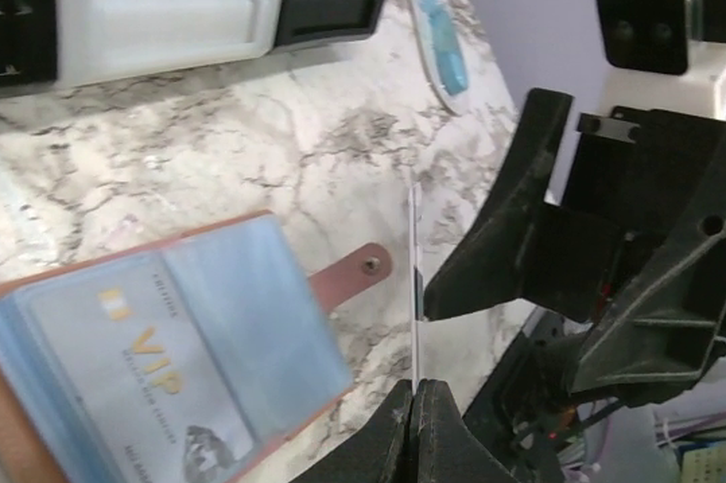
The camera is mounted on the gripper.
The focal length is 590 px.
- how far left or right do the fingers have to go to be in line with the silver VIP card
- From here, 109 millimetres left.
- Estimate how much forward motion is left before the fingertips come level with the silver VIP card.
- Close to 48 millimetres.
